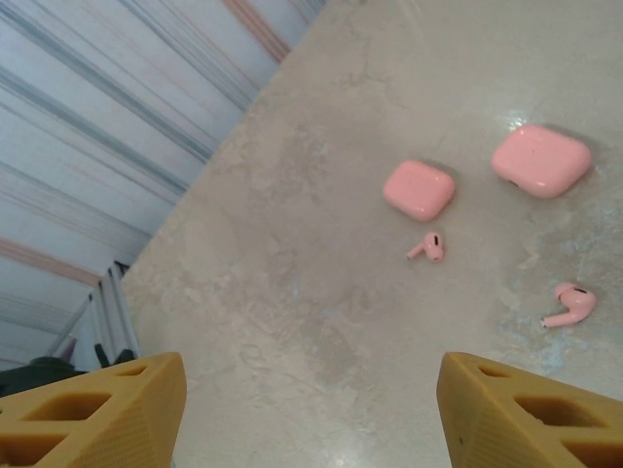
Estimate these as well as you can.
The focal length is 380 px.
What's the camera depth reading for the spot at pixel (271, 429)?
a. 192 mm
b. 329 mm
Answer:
b
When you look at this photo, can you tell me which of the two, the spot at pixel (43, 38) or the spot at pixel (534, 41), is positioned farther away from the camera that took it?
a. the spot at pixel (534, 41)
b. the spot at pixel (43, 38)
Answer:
b
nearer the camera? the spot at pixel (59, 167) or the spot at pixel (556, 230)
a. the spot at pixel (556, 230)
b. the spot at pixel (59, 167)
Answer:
a
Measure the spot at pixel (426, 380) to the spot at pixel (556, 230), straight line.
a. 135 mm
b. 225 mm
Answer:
a
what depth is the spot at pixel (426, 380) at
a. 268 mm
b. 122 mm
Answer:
a
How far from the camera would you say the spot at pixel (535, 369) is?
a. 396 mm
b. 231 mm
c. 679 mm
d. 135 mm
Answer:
b
